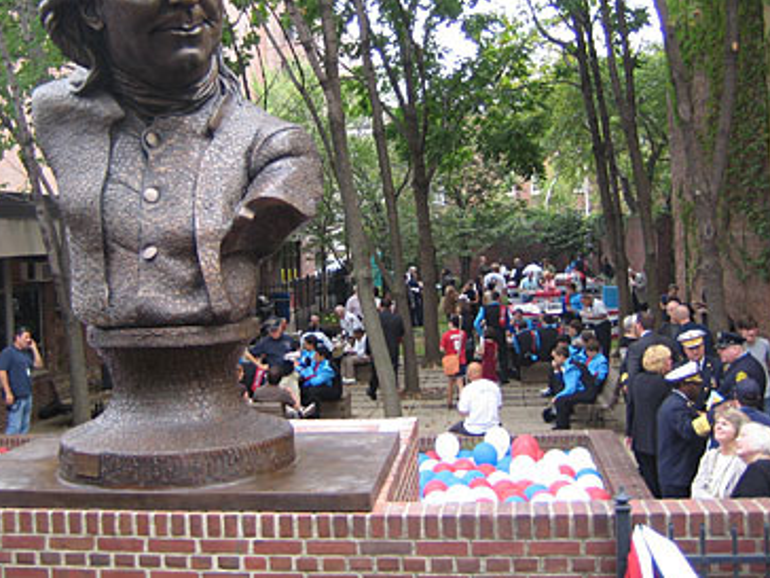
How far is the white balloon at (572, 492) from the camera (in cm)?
665.6
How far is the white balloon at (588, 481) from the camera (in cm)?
725.8
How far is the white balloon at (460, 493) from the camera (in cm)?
653.9
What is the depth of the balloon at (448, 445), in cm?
891.4
